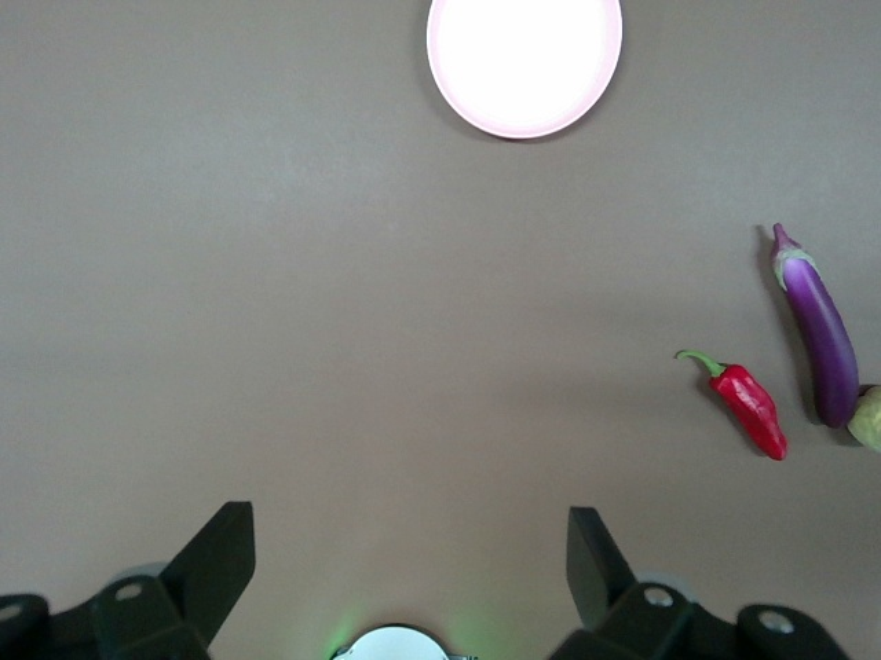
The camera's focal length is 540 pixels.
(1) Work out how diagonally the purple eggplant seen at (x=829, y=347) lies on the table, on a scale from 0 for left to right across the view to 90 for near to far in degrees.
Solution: 66°
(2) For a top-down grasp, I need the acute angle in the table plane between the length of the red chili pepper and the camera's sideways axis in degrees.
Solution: 46°
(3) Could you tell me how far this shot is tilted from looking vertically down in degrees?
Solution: 12°
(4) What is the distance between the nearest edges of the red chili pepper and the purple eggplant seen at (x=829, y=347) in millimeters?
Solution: 47 mm
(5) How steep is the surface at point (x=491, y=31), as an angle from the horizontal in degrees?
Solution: 2°
